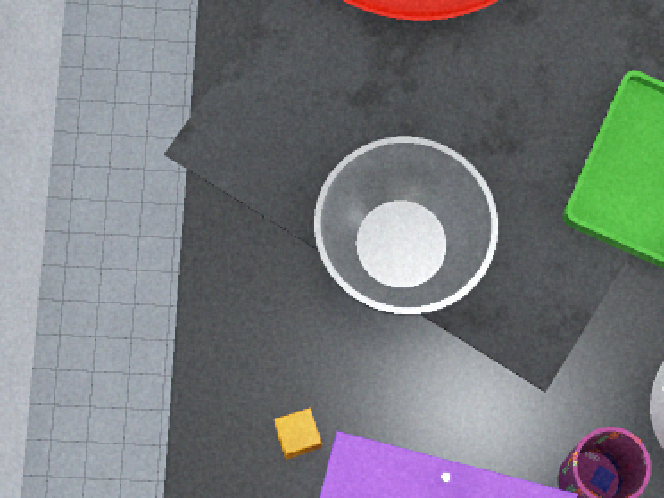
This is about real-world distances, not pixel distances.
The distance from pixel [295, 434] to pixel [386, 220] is 14.3 cm.
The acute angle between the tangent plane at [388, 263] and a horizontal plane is 0°.
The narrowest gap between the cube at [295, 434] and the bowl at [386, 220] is 6.6 cm.
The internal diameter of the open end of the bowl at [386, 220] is 9.8 cm.
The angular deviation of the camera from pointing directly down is 16°.
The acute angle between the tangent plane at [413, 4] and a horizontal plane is 26°.
